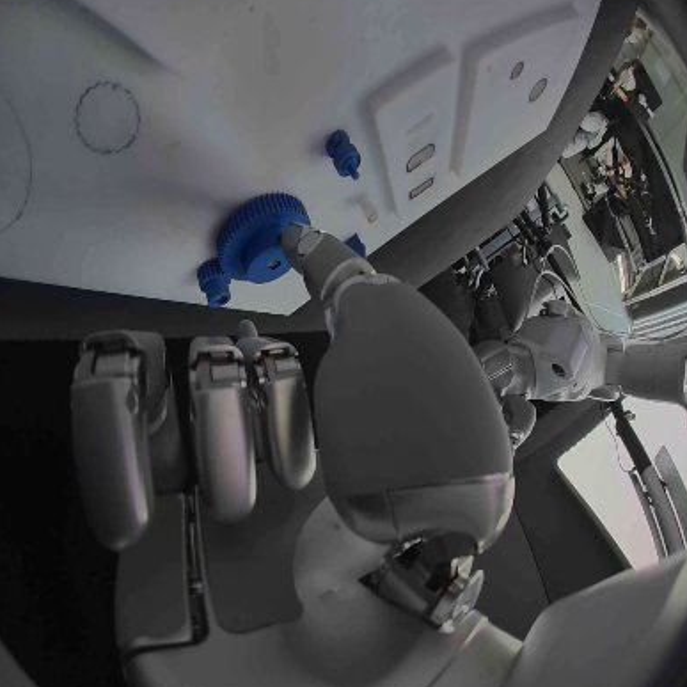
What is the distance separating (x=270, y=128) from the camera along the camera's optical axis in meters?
0.078

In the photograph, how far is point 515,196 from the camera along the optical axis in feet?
1.236

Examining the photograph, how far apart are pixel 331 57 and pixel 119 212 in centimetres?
9.8

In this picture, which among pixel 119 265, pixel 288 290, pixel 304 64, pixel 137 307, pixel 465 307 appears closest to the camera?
pixel 304 64

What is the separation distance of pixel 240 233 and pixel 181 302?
0.078 metres

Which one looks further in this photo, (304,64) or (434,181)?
(434,181)

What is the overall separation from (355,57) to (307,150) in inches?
1.65

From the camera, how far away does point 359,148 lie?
11.3 centimetres

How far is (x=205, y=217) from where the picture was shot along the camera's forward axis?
0.098m

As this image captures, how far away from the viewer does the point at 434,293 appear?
123.9 cm

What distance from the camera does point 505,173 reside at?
258mm

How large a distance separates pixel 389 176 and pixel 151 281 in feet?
0.515

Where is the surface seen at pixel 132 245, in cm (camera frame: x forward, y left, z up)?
(8.1, 10.0, 3.5)

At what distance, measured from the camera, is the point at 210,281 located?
5.02 inches

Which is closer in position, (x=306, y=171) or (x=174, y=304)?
(x=306, y=171)

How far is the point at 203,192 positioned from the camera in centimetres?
8.5

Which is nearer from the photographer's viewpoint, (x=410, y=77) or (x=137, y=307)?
(x=410, y=77)

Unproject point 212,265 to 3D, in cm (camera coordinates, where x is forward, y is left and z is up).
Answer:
(12.6, 7.8, 3.7)

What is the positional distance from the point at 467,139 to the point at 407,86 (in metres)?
0.085

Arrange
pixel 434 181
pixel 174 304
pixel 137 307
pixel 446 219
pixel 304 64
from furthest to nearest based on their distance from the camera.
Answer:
1. pixel 446 219
2. pixel 434 181
3. pixel 174 304
4. pixel 137 307
5. pixel 304 64

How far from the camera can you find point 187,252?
4.32 inches

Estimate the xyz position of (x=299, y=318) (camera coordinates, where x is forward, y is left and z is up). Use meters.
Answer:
(0.338, 0.064, 0.028)

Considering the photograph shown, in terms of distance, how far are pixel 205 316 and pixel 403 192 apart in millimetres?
183
